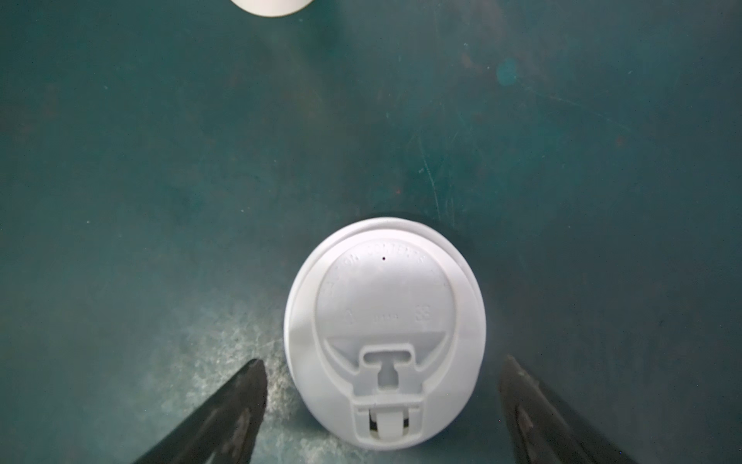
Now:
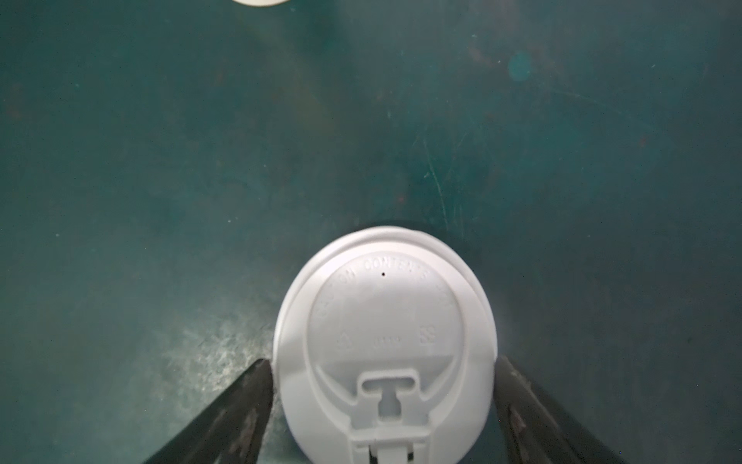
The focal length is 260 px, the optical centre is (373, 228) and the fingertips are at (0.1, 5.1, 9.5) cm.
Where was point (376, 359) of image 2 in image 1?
[377, 334]
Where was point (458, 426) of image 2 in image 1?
[448, 393]
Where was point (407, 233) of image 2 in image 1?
[405, 222]
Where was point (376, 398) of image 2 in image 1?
[376, 369]
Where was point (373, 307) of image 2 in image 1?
[375, 288]
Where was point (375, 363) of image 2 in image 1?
[375, 337]
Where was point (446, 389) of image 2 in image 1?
[438, 362]
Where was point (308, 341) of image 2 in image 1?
[316, 317]
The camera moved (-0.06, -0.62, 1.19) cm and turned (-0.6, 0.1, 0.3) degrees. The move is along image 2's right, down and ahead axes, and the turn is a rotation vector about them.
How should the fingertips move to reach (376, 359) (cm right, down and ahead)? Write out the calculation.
Same point in image 1: (377, 334)
Lens distortion: small
Corrected for the turn = (377, 334) rotated by (0.6, -0.1, -0.3) degrees = (377, 331)
Shift in y = 331 - 359 = -28 px
Pixels from centre = 331 - 228 = 103 px
Depth = (focal length * move down - pixels from centre * move ahead) / shift = (260 * (-0.62) - 103 * 1.19) / (-28) = (-161.2 - 122.57) / (-28) = -283.77 / (-28) = 10.1 cm
Right of the camera ≈ 0.1 cm
Down from the camera ≈ 4.7 cm
From the fingertips = (right, down, depth) - fingertips = (0.1, 4.7, 10.1) - (0.1, 5.1, 9.5) = (0.0, -0.4, 0.6) cm
Between the fingers? maybe
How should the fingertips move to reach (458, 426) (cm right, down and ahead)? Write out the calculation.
Same point in image 1: (448, 393)
Lens distortion: small
Corrected for the turn = (448, 393) rotated by (0.6, -0.1, -0.3) degrees = (448, 389)
Shift in y = 389 - 426 = -37 px
Pixels from centre = 389 - 228 = 161 px
Depth = (focal length * move down - pixels from centre * move ahead) / shift = (260 * (-0.62) - 161 * 1.19) / (-37) = (-161.2 - 191.59) / (-37) = -352.79 / (-37) = 9.5 cm
Right of the camera ≈ 3.1 cm
Down from the camera ≈ 6.8 cm
From the fingertips = (right, down, depth) - fingertips = (3.1, 6.8, 9.5) - (0.1, 5.1, 9.5) = (3.0, 1.7, 0.0) cm
Between the fingers? maybe
